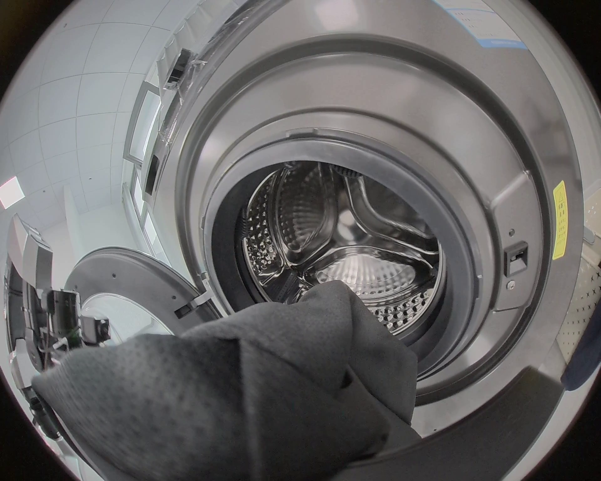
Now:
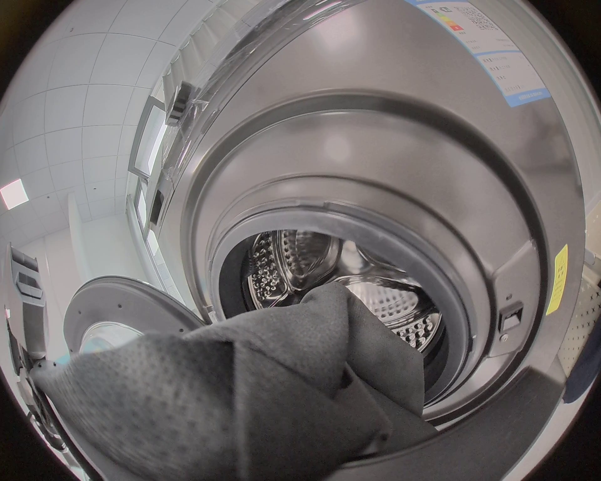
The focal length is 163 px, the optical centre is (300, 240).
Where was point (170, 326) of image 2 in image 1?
[165, 293]
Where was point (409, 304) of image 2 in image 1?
[406, 279]
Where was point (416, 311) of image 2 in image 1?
[413, 286]
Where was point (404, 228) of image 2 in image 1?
[398, 155]
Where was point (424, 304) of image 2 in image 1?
[421, 278]
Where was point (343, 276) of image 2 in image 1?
[340, 247]
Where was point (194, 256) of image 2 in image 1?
[188, 218]
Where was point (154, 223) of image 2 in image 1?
[149, 193]
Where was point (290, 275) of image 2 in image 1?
[286, 250]
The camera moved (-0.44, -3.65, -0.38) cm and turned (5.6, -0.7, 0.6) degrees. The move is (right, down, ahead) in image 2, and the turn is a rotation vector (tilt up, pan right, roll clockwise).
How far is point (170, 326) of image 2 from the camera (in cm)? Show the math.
In image 1: (165, 293)
Lens distortion: too large to triangulate
Depth ≈ 21.5 cm
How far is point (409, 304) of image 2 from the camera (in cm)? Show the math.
In image 1: (406, 279)
Lens distortion: too large to triangulate
Depth ≈ 38.0 cm
